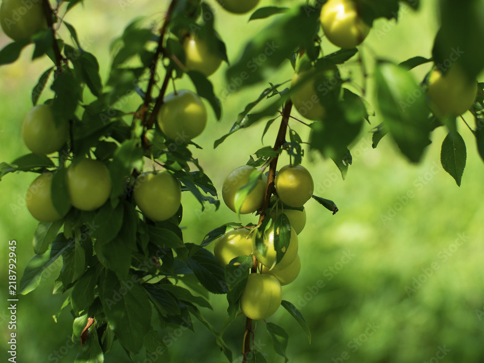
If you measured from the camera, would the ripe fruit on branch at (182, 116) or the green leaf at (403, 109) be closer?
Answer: green leaf
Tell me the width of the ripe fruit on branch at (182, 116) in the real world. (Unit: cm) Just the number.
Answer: 3.0
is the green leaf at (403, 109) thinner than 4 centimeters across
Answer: Yes.
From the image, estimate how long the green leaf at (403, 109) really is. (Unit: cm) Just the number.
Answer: 5.2
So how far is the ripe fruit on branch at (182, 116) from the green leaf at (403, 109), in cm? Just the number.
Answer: 13.1
